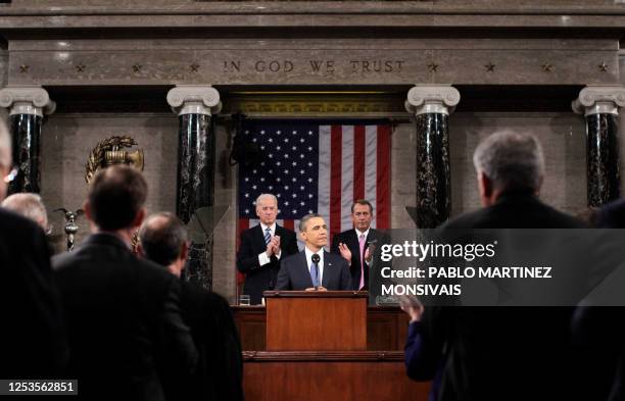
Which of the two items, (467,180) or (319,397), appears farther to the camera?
(467,180)

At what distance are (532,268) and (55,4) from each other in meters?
10.1

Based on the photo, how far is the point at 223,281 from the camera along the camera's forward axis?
11.9m

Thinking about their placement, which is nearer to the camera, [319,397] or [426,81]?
[319,397]

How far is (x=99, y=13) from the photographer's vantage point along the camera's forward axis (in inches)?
445

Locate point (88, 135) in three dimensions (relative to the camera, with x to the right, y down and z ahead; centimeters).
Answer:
(-323, -94, 1223)

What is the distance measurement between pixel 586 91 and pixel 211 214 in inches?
206

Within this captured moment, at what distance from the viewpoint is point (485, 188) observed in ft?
9.21

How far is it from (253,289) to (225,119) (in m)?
3.83

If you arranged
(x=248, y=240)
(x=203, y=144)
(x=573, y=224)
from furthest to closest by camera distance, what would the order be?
(x=203, y=144), (x=248, y=240), (x=573, y=224)

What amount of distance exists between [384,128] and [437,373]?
9506mm

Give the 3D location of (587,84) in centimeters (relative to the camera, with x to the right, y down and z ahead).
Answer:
(366, -155, 1128)

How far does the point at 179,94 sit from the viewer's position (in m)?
11.3

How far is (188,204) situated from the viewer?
1108 centimetres

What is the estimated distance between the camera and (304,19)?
11.3m

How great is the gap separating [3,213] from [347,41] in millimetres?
9464

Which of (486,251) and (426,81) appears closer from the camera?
(486,251)

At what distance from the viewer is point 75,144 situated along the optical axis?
12203 mm

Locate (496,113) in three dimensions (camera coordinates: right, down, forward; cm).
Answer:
(265, -125, 1222)

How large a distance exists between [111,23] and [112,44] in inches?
11.7

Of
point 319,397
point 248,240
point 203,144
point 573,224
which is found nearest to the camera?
point 573,224

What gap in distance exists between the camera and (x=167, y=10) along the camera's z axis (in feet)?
37.1

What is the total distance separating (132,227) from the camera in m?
2.89
